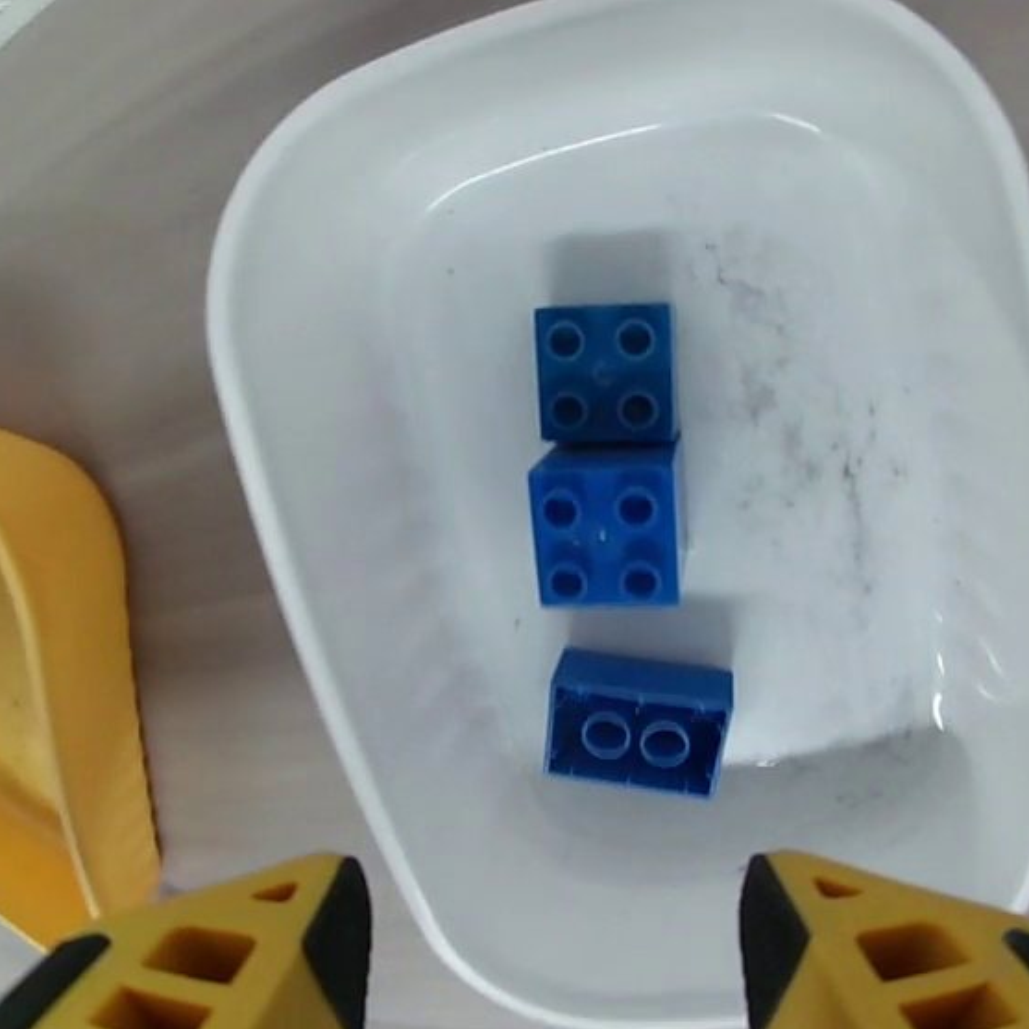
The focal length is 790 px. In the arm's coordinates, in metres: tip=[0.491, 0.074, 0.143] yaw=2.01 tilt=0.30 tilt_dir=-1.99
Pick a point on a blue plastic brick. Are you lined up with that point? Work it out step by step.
Blue plastic brick: at (630, 721)
Spot straight below the gripper: (667, 576)
Offset right in the image ≈ -0.006 m
Offset up in the image ≈ -0.032 m
Image right, in the arm's axes = (cos(yaw), sin(yaw)) = (cos(2.01), sin(2.01)) = (-0.425, 0.905)
Image up, in the arm's axes = (-sin(yaw), cos(yaw)) = (-0.905, -0.425)
Move = offset right × image right + offset up × image up = -0.006 × (-0.425, 0.905) + (-0.032) × (-0.905, -0.425) = (0.032, 0.008) m
Goal = tip + move = (0.491, 0.074) + (0.032, 0.008) = (0.523, 0.082) m
Length of the move = √(0.032² + 0.008²) = 0.033 m
Lined up (within 0.02 m)? 0.033 ≥ 0.02, so no
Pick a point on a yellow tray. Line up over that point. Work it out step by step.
Yellow tray: at (6, 647)
Spot straight below the gripper: (667, 576)
Offset right in the image ≈ -0.283 m
Offset up in the image ≈ -0.055 m
Image right, in the arm's axes = (cos(yaw), sin(yaw)) = (cos(2.01), sin(2.01)) = (-0.425, 0.905)
Image up, in the arm's axes = (-sin(yaw), cos(yaw)) = (-0.905, -0.425)
Move = offset right × image right + offset up × image up = -0.283 × (-0.425, 0.905) + (-0.055) × (-0.905, -0.425) = (0.170, -0.233) m
Goal = tip + move = (0.491, 0.074) + (0.170, -0.233) = (0.661, -0.159) m
Length of the move = √(0.170² + (-0.233)²) = 0.288 m
Lined up before moving (within 0.02 m)? 0.288 ≥ 0.02, so no
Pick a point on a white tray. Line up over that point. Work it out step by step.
White tray: at (749, 143)
Spot straight below the gripper: (667, 576)
Offset right in the image ≈ 0.021 m
Offset up in the image ≈ 0.113 m
Image right, in the arm's axes = (cos(yaw), sin(yaw)) = (cos(2.01), sin(2.01)) = (-0.425, 0.905)
Image up, in the arm's axes = (-sin(yaw), cos(yaw)) = (-0.905, -0.425)
Move = offset right × image right + offset up × image up = 0.021 × (-0.425, 0.905) + 0.113 × (-0.905, -0.425) = (-0.111, -0.029) m
Goal = tip + move = (0.491, 0.074) + (-0.111, -0.029) = (0.380, 0.045) m
Length of the move = √((-0.111)² + (-0.029)²) = 0.115 m
Lined up before moving (within 0.02 m)? 0.115 ≥ 0.02, so no
